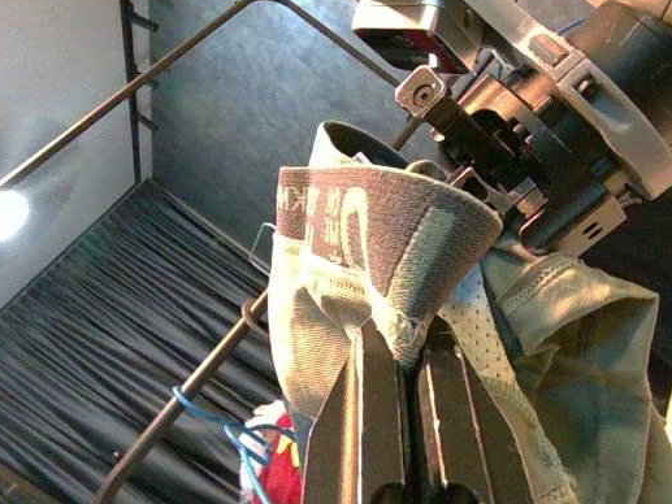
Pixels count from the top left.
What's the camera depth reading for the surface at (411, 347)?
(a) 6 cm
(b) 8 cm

b

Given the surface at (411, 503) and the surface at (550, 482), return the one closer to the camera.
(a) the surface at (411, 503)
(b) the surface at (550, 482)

a

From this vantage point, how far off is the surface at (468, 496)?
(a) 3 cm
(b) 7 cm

b

